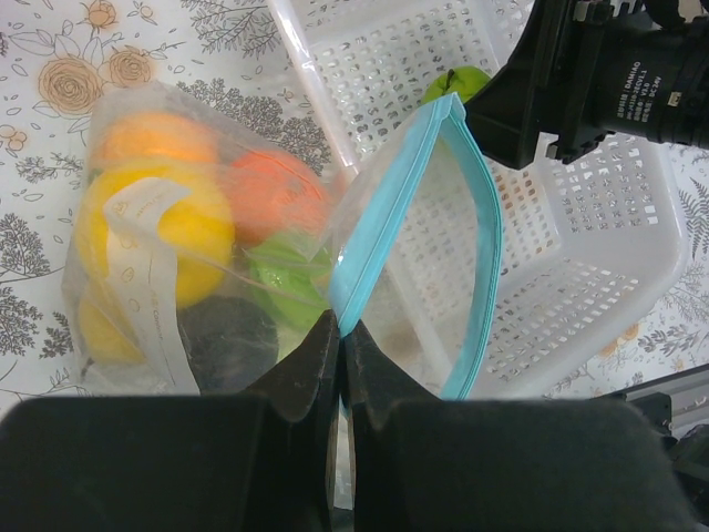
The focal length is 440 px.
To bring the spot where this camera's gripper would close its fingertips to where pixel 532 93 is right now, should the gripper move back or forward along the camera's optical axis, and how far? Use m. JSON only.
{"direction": "forward", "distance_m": 0.107}

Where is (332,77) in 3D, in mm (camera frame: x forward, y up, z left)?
(359, 160, 11)

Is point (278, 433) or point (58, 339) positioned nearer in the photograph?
point (278, 433)

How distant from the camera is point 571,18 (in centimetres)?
23.5

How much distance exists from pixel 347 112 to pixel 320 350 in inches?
11.82

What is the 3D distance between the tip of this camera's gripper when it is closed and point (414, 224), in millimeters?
258

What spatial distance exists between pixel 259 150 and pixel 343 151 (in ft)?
0.31

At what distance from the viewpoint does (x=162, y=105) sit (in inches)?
12.13

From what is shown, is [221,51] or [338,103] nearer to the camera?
[221,51]

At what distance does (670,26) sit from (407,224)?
21.8cm

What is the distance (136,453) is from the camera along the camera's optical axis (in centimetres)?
3.1

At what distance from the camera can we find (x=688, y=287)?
1.745 ft

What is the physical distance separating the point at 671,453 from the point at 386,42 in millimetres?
464

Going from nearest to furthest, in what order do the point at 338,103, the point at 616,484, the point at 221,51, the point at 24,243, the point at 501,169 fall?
1. the point at 616,484
2. the point at 24,243
3. the point at 221,51
4. the point at 338,103
5. the point at 501,169

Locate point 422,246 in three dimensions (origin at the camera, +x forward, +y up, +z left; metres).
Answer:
(0.397, 0.021, -0.070)

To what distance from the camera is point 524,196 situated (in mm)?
434

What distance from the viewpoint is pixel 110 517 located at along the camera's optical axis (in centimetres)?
2.8

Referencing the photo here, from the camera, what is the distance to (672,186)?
376mm

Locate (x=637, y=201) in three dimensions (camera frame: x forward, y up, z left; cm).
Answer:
(39.7, 6.4, -27.0)

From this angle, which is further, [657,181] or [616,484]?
[657,181]

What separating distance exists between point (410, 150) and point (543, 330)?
0.28m

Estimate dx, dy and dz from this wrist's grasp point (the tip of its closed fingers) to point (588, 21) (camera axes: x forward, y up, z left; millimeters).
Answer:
(83, 153, -133)

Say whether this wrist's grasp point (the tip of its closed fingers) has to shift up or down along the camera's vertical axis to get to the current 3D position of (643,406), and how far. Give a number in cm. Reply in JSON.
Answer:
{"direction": "down", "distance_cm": 14.3}

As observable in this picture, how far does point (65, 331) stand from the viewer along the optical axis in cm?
30.7

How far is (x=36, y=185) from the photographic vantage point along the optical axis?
29.5cm

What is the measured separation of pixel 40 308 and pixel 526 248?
424mm

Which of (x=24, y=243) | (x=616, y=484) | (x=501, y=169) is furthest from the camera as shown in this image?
(x=501, y=169)
